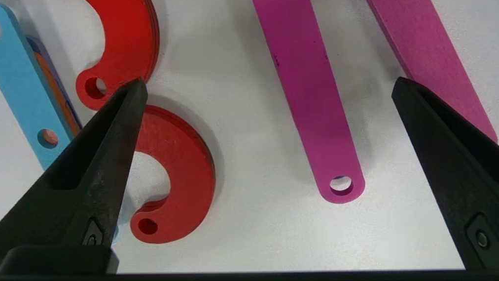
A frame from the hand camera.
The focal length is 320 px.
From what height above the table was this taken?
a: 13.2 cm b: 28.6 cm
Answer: a: 13.2 cm
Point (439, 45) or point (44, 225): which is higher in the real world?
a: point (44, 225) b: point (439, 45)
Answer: a: point (44, 225)
